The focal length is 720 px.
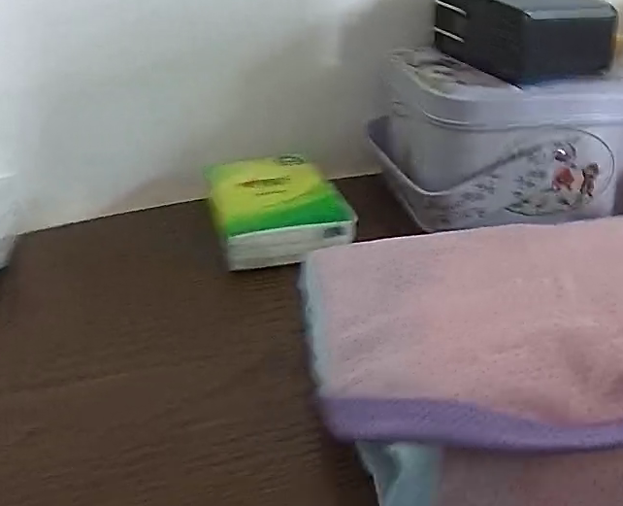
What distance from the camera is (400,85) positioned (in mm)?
291

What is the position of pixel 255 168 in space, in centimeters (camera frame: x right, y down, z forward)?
(-2.3, -3.5, 29.6)

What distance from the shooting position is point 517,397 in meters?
0.15

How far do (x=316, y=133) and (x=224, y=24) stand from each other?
66mm

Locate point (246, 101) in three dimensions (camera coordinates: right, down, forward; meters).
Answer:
(-0.029, -0.068, 0.318)

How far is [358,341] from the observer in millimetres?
181

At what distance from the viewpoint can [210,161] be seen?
0.33m

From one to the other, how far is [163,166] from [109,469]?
17.0 centimetres

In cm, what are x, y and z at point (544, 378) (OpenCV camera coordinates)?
(5.3, 2.8, 15.8)

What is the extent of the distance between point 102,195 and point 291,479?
0.613 feet

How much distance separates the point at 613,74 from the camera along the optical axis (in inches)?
10.90

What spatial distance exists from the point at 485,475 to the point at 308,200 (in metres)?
0.14

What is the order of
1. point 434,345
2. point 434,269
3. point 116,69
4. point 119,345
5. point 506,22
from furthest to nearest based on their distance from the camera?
point 116,69, point 506,22, point 119,345, point 434,269, point 434,345

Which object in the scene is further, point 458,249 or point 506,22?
point 506,22

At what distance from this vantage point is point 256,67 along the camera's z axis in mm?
311

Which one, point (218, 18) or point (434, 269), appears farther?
point (218, 18)

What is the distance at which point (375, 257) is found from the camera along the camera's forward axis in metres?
0.21

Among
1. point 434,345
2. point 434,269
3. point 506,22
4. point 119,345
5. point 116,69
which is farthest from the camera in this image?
point 116,69

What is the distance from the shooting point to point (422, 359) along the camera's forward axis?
0.17 metres

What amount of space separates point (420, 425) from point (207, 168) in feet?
0.57

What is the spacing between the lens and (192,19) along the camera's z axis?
0.967ft

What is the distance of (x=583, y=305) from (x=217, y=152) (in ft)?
0.64

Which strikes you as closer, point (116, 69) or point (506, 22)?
point (506, 22)
